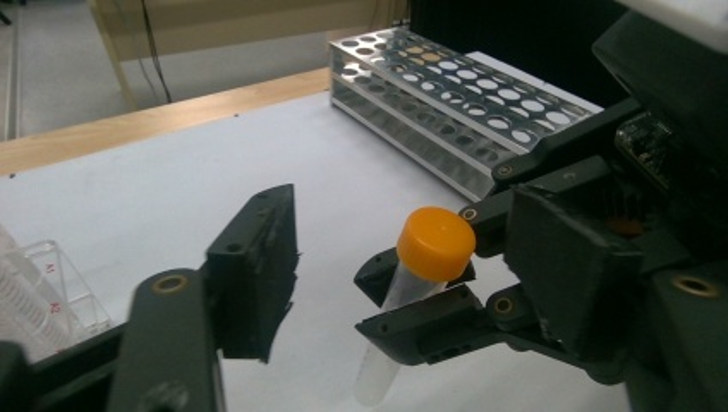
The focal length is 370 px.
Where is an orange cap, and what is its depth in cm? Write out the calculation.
Location: (435, 244)
Endpoints: (404, 228), (467, 260)
Size in pixels = sqrt((467 - 404)**2 + (260 - 228)**2) = 71 px
True size ~ 2.0 cm
Distance = focal length * true size / size in pixels = 370 * 2.0 / 71 = 10.4 cm
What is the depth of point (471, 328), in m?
0.11
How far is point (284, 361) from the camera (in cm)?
21.3
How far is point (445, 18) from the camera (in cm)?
134.2
